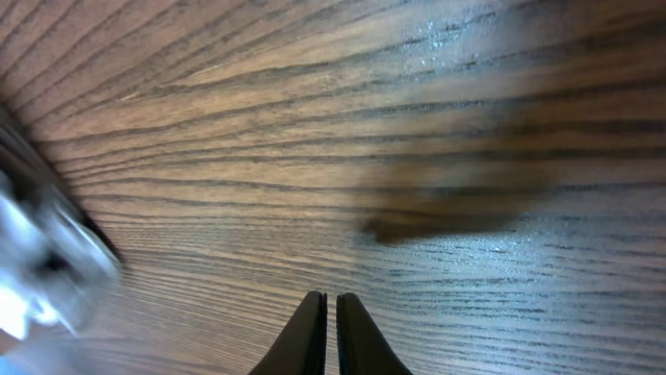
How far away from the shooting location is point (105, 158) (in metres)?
0.153

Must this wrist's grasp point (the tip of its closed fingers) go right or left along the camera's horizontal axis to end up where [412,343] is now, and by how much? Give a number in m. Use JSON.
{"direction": "right", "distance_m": 0.030}

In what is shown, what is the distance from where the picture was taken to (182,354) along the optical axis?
0.754ft

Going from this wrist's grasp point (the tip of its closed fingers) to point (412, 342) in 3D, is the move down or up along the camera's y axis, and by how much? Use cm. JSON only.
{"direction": "down", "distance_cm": 2.2}

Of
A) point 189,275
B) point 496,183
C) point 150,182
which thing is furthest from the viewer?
point 189,275

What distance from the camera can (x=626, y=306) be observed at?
3.21 inches

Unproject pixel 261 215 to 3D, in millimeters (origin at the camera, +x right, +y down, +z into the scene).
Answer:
(-25, 11, 124)

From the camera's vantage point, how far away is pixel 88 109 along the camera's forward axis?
0.460 feet

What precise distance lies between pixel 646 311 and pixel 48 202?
259 mm

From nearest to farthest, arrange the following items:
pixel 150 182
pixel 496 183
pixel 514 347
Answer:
1. pixel 496 183
2. pixel 514 347
3. pixel 150 182

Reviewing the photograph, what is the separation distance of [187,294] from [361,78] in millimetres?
155

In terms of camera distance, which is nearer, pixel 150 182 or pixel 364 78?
pixel 364 78

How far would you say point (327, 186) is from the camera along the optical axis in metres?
0.104

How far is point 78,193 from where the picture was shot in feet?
0.596

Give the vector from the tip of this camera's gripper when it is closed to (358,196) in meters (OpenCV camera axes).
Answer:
(0.009, -0.032, 0.006)

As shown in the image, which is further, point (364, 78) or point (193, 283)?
point (193, 283)

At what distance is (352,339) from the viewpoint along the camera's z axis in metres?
0.066

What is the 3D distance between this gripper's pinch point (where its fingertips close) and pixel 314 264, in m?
0.031

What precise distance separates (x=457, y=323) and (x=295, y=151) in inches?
2.96

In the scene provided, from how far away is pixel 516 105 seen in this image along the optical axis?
0.071m

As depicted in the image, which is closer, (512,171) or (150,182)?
(512,171)

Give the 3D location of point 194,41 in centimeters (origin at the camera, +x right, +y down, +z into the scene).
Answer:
(-4.1, -4.3, 10.0)

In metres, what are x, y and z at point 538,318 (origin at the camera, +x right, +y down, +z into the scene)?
(0.059, 0.037, 0.094)

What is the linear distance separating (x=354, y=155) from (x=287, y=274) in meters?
0.064

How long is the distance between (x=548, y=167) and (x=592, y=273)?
0.030m

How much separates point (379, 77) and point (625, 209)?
61mm

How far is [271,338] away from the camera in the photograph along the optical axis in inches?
6.50
